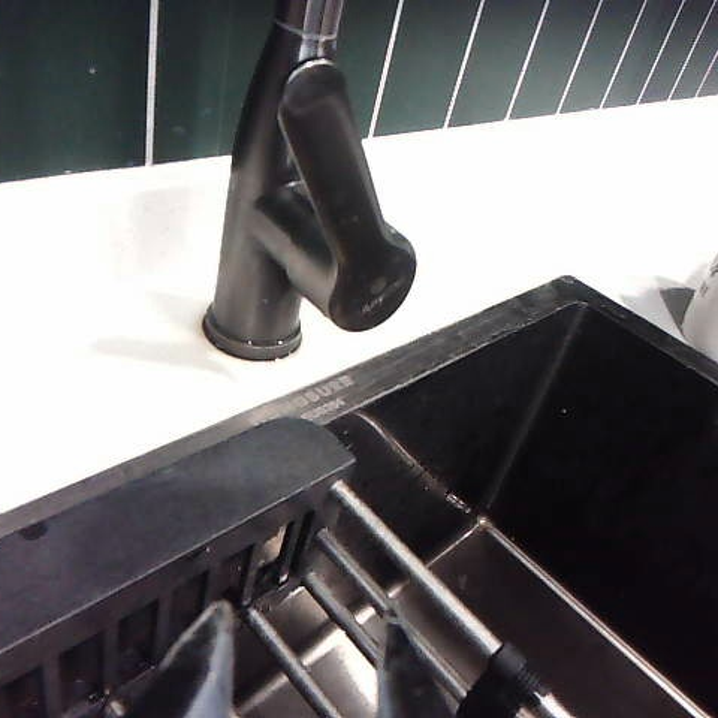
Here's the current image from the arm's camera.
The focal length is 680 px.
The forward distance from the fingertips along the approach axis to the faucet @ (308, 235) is 18.0 centimetres.
